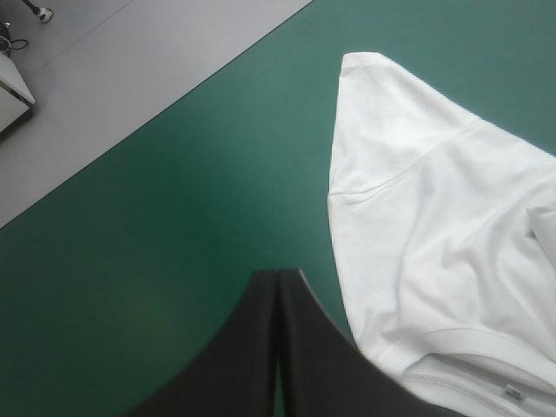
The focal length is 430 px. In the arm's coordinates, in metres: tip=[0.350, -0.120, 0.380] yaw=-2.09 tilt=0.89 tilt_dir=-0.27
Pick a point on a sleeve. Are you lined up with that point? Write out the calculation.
Sleeve: at (373, 95)
Going straight down, the gripper lands at: (384, 376)
Error right in the picture ≈ 0.031 m, ignoring height (the point only appears left of the landing spot because of the viewpoint)
Error up in the picture ≈ 0.294 m
Picture right, in the arm's axes = (cos(yaw), sin(yaw)) = (cos(-2.09), sin(-2.09)) = (-0.496, -0.868)
Picture up, in the arm's axes = (-sin(yaw), cos(yaw)) = (0.868, -0.496)
Move = error right * picture right + error up * picture up = 0.031 * (-0.496, -0.868) + 0.294 * (0.868, -0.496) = (0.240, -0.173) m
Goal = tip + move = (0.350, -0.120) + (0.240, -0.173) = (0.590, -0.293) m
Distance to move = sqrt(0.240^2 + (-0.173)^2) = 0.296 m
Lined up (within 0.02 m)? 0.296 >= 0.02, so no
